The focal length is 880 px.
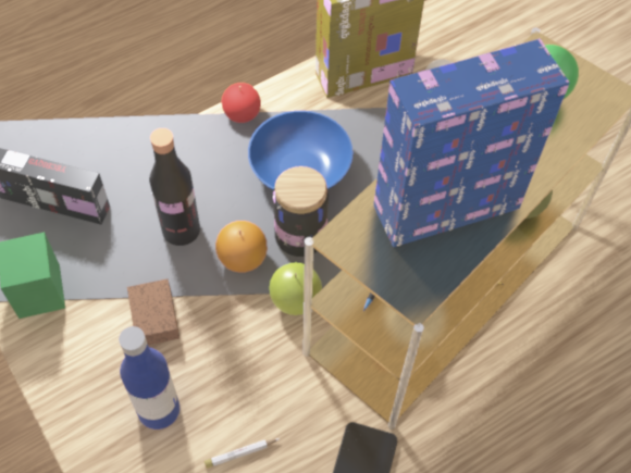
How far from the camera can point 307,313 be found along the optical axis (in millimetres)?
1132

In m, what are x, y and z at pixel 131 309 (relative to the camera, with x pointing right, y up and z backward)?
(-0.263, -0.104, -1.244)

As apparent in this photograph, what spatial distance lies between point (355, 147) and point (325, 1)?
239 mm

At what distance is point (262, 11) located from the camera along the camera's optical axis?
2.811 meters

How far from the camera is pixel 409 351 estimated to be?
38.63 inches

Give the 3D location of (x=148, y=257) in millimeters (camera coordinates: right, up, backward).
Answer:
(-254, -31, -1327)

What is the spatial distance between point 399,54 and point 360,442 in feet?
2.120

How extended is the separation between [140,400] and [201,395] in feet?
0.443

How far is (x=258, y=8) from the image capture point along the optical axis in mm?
2819

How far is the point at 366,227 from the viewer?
99.9 cm

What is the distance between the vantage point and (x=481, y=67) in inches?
33.12

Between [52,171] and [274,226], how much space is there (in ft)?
1.122

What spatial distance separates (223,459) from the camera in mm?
1159

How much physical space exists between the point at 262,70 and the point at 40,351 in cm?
160.5

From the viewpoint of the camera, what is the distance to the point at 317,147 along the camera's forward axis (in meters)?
1.431

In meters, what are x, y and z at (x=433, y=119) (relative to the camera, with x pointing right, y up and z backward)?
(0.106, 0.106, -0.808)

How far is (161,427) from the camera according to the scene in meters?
1.185

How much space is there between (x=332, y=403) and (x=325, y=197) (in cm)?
28.7
